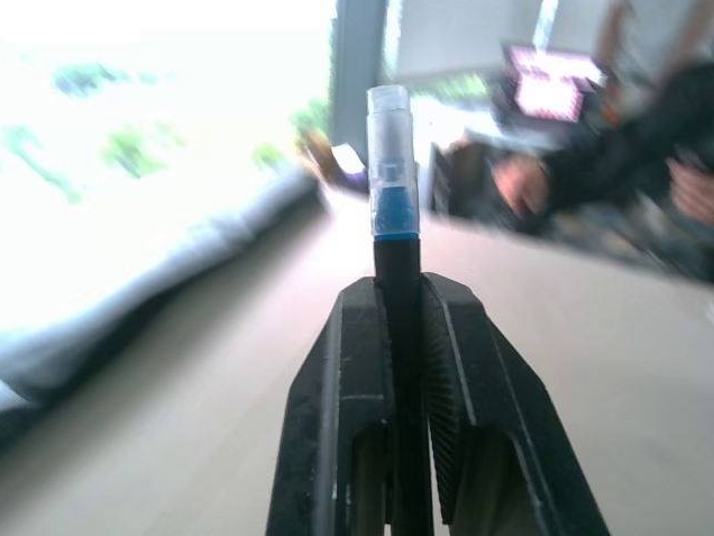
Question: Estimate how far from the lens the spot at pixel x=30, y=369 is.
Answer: 0.294 meters.

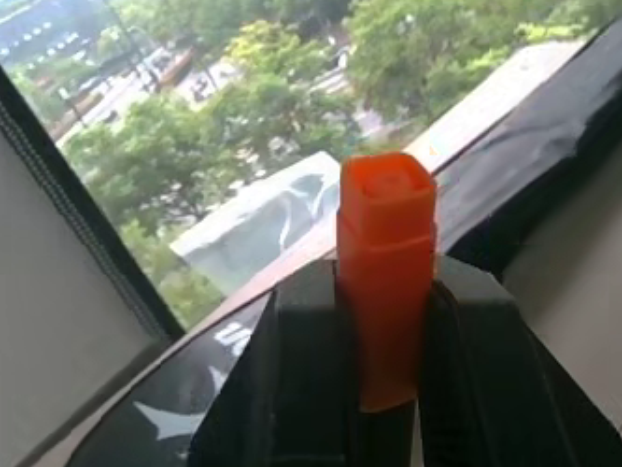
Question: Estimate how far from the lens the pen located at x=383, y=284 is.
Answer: 0.083 meters.

